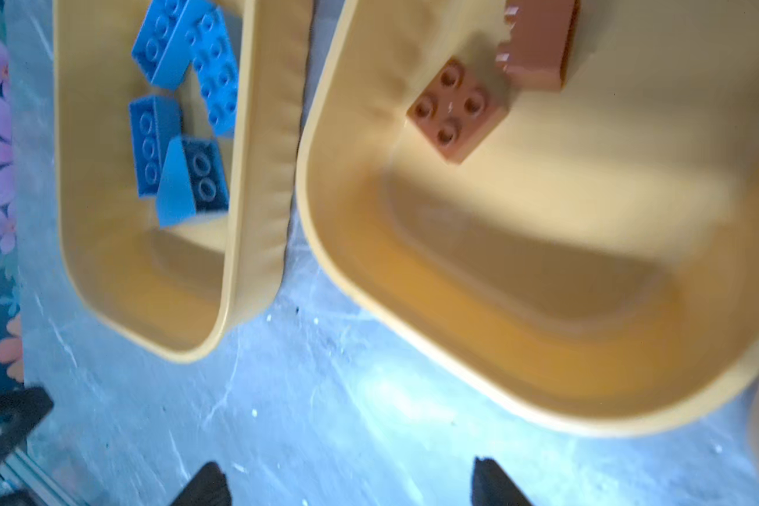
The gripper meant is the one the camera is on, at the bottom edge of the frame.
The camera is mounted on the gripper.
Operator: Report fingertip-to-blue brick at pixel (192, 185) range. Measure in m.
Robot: roughly 0.210 m
